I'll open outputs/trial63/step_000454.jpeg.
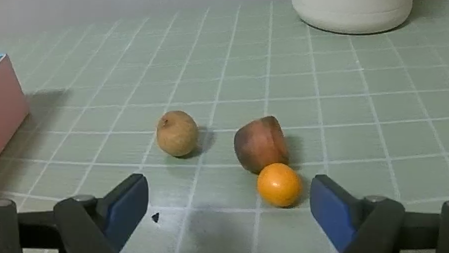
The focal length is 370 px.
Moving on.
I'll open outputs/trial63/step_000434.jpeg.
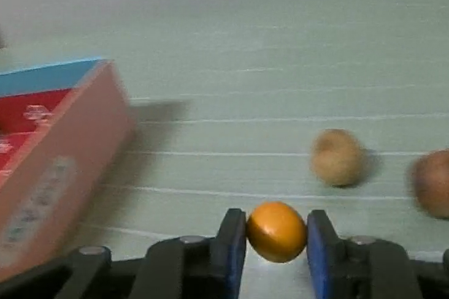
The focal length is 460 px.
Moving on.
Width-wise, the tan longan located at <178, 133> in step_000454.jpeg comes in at 1.0 in.
